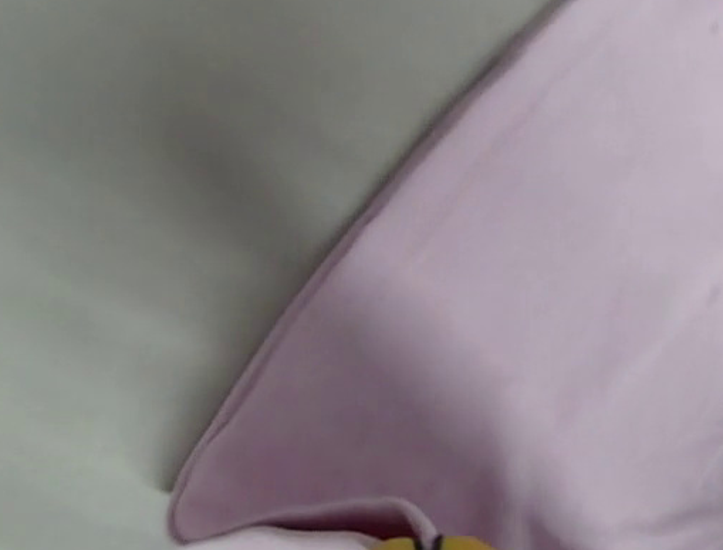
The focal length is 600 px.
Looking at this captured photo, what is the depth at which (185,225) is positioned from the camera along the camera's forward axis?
14.3 centimetres

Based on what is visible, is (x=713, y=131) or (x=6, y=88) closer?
(x=6, y=88)

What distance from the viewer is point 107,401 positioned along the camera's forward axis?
0.14 metres

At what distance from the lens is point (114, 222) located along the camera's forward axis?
0.14 metres

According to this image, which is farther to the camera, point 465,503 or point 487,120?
point 465,503

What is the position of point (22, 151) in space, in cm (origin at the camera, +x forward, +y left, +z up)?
(12.2, 8.2, 2.9)

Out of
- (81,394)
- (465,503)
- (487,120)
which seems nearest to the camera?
(81,394)

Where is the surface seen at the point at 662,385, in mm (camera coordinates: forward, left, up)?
(229, -129, -48)

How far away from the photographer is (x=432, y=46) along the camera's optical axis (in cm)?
15.6

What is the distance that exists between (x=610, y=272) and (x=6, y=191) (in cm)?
19.3

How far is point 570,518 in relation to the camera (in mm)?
226

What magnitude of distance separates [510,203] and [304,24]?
0.268 feet

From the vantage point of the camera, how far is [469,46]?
0.527 ft

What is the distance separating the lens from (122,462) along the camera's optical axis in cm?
14.9

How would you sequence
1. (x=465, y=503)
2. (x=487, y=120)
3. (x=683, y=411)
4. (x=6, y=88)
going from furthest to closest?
(x=683, y=411) > (x=465, y=503) > (x=487, y=120) > (x=6, y=88)

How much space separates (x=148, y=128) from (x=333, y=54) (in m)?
0.05

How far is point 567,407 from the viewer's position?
208mm

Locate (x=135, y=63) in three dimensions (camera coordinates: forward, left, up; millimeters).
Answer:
(129, 55, 50)

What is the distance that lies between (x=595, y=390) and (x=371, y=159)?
126 mm

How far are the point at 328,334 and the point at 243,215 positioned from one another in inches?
1.62

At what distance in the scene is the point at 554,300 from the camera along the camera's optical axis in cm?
19.3

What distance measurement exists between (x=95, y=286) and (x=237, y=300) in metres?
0.04

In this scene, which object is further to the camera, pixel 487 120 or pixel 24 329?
pixel 487 120
